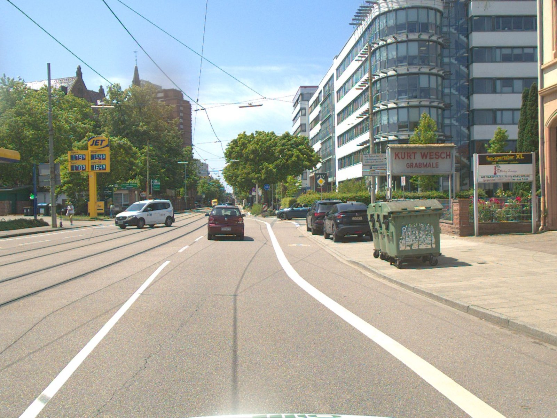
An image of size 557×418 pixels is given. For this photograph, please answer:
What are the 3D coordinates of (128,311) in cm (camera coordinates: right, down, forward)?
(-222, 144, 829)

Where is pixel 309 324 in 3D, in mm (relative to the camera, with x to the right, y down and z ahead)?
(406, 1447, 7434)

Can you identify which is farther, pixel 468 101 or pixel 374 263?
pixel 468 101

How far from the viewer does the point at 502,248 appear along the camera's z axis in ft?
51.4

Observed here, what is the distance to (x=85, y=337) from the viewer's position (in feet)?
21.7

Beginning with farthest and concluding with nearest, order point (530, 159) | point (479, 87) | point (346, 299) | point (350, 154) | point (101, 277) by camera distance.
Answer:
point (350, 154) > point (479, 87) > point (530, 159) > point (101, 277) > point (346, 299)

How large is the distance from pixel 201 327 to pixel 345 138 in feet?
230

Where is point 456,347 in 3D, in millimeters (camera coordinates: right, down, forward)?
(1947, 1446, 6210)

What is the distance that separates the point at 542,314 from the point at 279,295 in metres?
4.05

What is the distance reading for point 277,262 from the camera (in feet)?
50.5

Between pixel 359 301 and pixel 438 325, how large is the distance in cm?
194

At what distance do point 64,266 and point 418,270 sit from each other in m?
9.06

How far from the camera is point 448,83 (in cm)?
6243

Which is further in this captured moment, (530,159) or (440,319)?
(530,159)

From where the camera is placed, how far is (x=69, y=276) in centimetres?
1260

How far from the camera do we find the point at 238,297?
9580 millimetres

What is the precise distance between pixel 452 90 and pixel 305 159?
17.0 m

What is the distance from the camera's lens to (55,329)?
705 centimetres

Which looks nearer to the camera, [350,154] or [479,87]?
[479,87]

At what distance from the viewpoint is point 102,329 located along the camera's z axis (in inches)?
276

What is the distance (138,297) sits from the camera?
947 cm

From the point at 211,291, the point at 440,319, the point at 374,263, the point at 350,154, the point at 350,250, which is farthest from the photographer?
the point at 350,154

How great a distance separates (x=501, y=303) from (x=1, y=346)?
6637 mm
